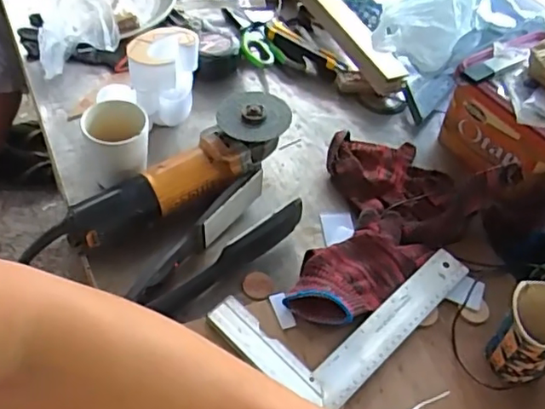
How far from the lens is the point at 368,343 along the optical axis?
1.881ft

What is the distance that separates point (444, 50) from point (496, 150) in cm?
14.8

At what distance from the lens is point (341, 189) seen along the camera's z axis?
728 millimetres

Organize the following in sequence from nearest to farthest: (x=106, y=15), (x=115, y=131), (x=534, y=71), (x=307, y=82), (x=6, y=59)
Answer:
(x=115, y=131), (x=534, y=71), (x=106, y=15), (x=307, y=82), (x=6, y=59)

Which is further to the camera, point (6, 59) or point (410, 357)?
point (6, 59)

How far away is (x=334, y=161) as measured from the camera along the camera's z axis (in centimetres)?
74.3

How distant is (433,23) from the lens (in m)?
0.67

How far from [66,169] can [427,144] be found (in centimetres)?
49.7

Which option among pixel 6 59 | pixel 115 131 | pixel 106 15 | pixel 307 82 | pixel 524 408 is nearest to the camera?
pixel 524 408

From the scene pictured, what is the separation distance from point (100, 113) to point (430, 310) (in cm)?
42.3

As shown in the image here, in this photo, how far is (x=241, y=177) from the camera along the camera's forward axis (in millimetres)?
657

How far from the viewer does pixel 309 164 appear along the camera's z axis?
0.77m

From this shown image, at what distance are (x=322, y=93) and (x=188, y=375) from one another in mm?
630

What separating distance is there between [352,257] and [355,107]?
0.31m

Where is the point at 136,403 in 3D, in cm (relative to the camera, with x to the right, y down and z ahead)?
(-6.9, 10.2, 29.2)

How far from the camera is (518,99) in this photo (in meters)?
0.71

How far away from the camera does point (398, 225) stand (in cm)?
69.8

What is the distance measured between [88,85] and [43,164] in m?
0.88

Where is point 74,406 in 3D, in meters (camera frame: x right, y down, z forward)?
(-0.098, 0.100, 0.282)

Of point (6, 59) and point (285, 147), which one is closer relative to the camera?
point (285, 147)

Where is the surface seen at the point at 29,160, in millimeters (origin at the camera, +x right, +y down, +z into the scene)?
(-678, -122, 1584)

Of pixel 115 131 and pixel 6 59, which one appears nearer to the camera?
pixel 115 131

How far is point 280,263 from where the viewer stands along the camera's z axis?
0.67 meters
